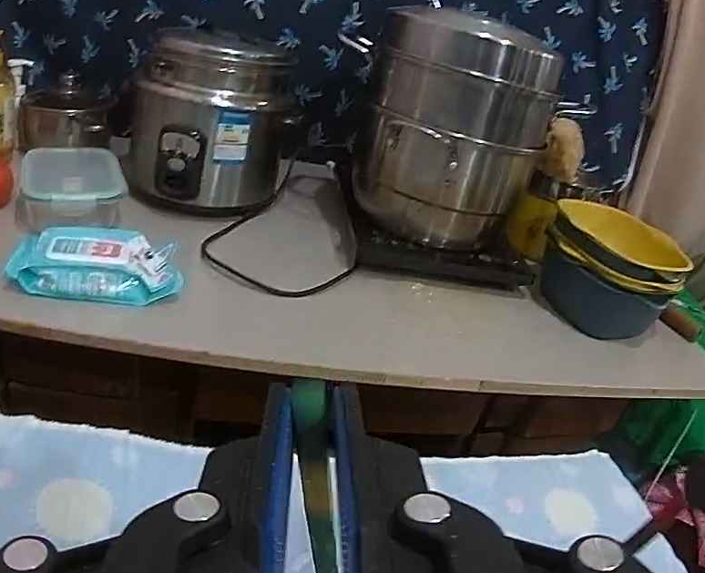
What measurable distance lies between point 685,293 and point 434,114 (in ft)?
2.909

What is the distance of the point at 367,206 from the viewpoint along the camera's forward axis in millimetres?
825

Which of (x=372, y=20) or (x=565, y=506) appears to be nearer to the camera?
(x=565, y=506)

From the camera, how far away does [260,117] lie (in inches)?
30.35

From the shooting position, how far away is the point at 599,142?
101.9 centimetres

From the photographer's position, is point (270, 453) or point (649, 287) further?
point (649, 287)

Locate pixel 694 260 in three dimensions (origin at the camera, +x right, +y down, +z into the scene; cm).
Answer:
(81.7, -4.8, 115.7)

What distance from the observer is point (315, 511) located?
0.384ft

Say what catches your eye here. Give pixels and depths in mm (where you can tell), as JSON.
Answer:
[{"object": "blue spotted cloth", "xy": [22, 500], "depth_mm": 349}, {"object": "green chopstick", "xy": [324, 564]}]

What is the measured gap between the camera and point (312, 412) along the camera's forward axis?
114mm

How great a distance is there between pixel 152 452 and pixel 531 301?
0.607 metres

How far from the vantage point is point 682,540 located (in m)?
0.828

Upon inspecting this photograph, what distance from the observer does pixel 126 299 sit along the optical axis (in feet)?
1.898

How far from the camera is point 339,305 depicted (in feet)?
2.272

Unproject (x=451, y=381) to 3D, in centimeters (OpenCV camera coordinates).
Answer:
(11.1, 10.7, 61.8)

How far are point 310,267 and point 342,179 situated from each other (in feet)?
0.925

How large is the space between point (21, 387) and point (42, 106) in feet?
1.578

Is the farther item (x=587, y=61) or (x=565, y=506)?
(x=587, y=61)
